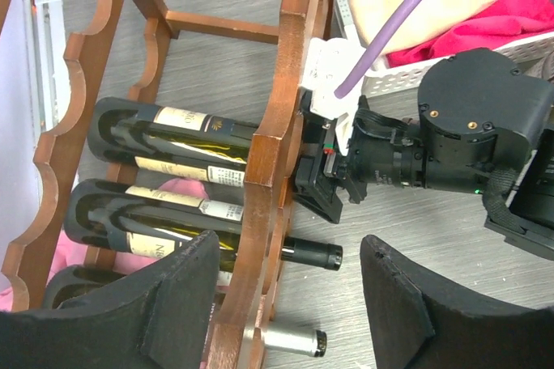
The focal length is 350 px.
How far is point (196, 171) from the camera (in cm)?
37.6
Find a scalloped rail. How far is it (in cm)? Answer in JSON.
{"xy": [30, 250], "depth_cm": 29.3}
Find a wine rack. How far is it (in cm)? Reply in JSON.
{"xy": [245, 315], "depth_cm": 17.8}
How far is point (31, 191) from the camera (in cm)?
47.2
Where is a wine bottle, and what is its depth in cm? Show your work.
Pixel: (171, 141)
Edges: (164, 172), (177, 109)
Size in pixels = √((177 − 164)² + (172 − 109)²) = 64 px
True size ≈ 7.0 cm
Depth = focal length × true size ÷ size in pixels = 350 × 7.0 ÷ 64 = 38.3 cm
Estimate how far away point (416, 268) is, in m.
0.100
